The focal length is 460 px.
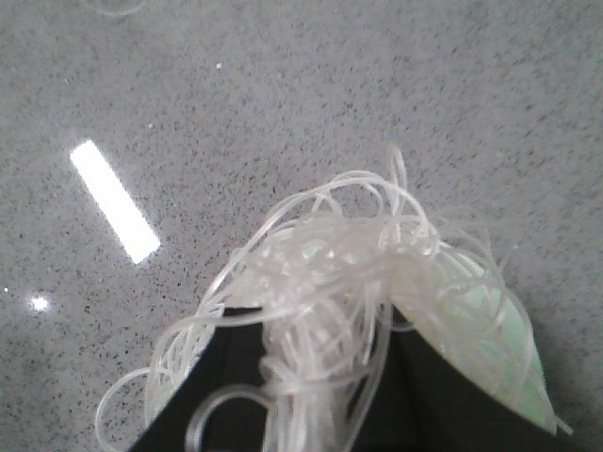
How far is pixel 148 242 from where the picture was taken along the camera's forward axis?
0.37 meters

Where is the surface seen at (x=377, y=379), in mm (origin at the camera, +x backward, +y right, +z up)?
(-88, 15, -31)

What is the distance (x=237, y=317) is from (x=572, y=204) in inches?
10.66

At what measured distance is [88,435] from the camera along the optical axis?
0.30 m

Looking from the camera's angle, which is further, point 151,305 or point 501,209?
point 151,305

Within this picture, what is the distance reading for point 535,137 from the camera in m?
0.33

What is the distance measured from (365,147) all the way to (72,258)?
0.823ft

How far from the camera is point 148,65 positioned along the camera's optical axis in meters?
0.47

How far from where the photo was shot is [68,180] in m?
0.42

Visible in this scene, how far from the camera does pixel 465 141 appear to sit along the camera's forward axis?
337 mm

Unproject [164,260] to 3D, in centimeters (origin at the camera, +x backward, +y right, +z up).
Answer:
(-35.4, -10.2, -3.4)

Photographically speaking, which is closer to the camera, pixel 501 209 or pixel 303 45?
pixel 501 209

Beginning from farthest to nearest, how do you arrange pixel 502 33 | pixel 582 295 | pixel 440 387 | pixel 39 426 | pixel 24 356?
pixel 502 33
pixel 24 356
pixel 39 426
pixel 582 295
pixel 440 387

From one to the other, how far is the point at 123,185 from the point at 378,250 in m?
0.32

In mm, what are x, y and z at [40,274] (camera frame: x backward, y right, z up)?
(-378, -208, -48)

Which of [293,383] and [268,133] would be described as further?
[268,133]

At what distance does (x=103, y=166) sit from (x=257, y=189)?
6.18 inches

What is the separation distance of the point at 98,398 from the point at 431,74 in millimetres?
342

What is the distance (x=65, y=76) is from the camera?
1.642ft

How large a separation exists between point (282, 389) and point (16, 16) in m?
0.68

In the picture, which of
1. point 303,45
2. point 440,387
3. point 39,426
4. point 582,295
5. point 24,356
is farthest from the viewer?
point 303,45

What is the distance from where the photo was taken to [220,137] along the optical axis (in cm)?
40.0

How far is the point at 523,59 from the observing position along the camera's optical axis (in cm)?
36.0
